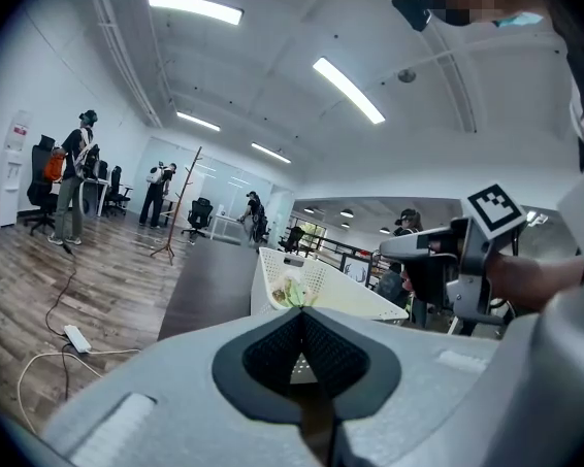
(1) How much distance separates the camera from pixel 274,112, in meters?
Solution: 3.482 meters.
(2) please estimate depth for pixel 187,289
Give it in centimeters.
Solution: 35.7 centimeters.
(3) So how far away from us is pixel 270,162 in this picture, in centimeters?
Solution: 507.4 centimeters.
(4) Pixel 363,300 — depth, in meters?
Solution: 0.330 meters.
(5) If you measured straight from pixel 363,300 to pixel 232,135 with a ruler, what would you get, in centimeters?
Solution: 560.5 centimeters.
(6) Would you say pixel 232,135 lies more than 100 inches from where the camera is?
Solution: Yep.
